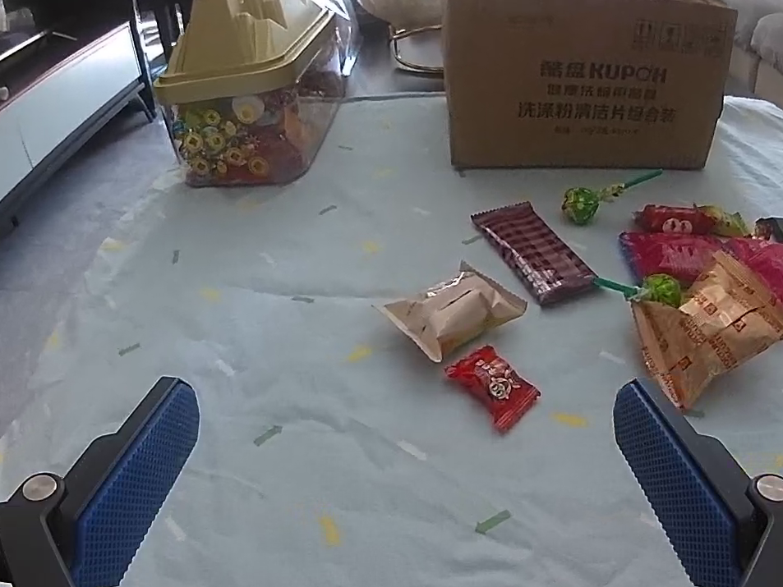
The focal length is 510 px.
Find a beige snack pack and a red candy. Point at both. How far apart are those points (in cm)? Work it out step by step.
Beige snack pack: at (468, 304), depth: about 25.0 cm
Red candy: at (482, 370), depth: about 23.0 cm
Gap across the image: about 3.0 cm
Depth gap = 25.0 - 23.0 = 2.0 cm
Total distance = sqrt(gap across the image^2 + depth gap^2) = sqrt(3.0^2 + 2.0^2) = 3.6 cm
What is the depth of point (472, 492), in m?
0.19
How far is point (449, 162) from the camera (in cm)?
41.6
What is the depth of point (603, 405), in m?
0.22
